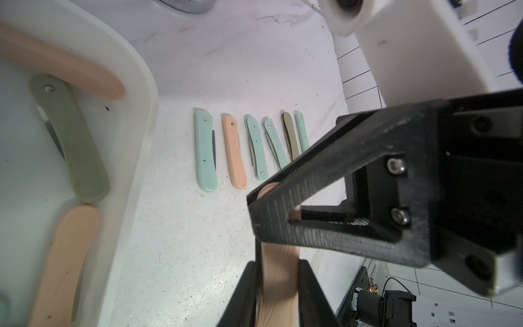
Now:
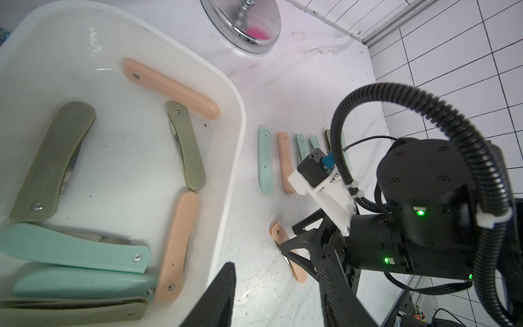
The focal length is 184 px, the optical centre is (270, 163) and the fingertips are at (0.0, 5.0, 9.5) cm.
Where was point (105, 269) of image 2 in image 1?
out of view
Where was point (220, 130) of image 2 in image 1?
[127, 115]
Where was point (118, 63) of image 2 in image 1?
out of view
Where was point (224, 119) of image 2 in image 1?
[131, 98]
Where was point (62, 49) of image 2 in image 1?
out of view
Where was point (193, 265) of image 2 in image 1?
[88, 309]
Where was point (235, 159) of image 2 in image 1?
[141, 153]
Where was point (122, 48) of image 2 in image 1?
out of view
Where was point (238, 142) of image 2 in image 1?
[146, 129]
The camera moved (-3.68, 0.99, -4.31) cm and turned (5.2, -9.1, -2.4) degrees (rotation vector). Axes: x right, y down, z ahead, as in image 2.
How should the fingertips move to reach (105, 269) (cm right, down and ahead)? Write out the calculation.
In image 1: out of view, so can't triangulate
Depth ≈ 15.6 cm
Right of the camera ≈ -14.0 cm
Down from the camera ≈ 8.4 cm
From the fingertips = (right, down, depth) - fingertips = (-14.0, 8.4, 15.6) - (0.0, 5.0, 9.5) = (-14.0, 3.4, 6.1) cm
Would the fingertips close on that exact spot? no
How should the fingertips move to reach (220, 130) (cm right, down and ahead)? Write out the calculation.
In image 1: (127, 115)
Lens distortion: small
Corrected for the turn = (127, 115) rotated by (-5.2, 9.1, 2.4) degrees = (173, 132)
Parallax in x = 173 - 220 = -47 px
Pixels from centre = 173 - 270 = -97 px
Depth = (focal length × move right - pixels from centre × move ahead) / parallax = (184 × (-3.68) - (-97) × (-4.31)) / (-47) = (-677.12 - 418.07) / (-47) = -1095.19 / (-47) = 23.3 cm
Right of the camera ≈ -6.4 cm
Down from the camera ≈ -4.0 cm
From the fingertips = (right, down, depth) - fingertips = (-6.4, -4.0, 23.3) - (0.0, 5.0, 9.5) = (-6.4, -9.0, 13.8) cm
Would the fingertips close on that exact spot? no
